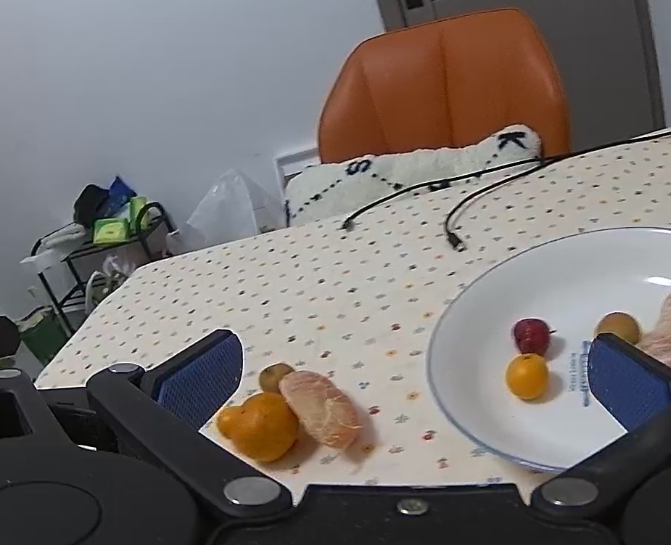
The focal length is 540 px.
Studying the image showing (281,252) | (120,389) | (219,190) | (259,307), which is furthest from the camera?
(219,190)

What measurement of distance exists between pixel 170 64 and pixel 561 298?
5.973 ft

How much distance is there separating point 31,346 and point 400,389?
87.28 inches

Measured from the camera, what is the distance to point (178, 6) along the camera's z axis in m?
1.700

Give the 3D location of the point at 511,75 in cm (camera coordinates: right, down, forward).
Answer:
(29.2, -32.9, 83.5)

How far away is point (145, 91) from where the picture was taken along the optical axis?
6.136ft

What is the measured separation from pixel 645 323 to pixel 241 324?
1.119ft

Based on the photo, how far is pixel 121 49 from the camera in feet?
5.910

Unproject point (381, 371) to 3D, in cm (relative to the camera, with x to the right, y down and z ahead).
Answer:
(3.0, 6.8, 37.1)

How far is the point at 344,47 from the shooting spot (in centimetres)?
169.9

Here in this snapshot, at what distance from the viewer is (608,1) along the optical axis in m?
1.462

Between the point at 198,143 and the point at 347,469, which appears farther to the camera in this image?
the point at 198,143

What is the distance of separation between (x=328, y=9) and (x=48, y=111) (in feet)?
4.077

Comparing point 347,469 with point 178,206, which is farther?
point 178,206

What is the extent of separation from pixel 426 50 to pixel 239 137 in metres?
1.102

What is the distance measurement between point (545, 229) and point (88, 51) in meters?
1.958

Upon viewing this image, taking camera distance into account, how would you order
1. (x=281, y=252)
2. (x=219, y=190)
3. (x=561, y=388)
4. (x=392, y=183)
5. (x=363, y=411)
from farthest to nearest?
(x=219, y=190)
(x=392, y=183)
(x=281, y=252)
(x=363, y=411)
(x=561, y=388)

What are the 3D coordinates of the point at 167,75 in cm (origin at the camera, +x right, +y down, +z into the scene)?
(-63.5, -69.8, 183.0)

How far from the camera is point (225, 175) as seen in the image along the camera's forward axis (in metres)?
1.820

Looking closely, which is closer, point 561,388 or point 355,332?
point 561,388

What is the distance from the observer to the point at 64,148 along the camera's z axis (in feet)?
6.676

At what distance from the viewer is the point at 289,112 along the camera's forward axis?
6.032 ft

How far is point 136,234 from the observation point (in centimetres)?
192.4
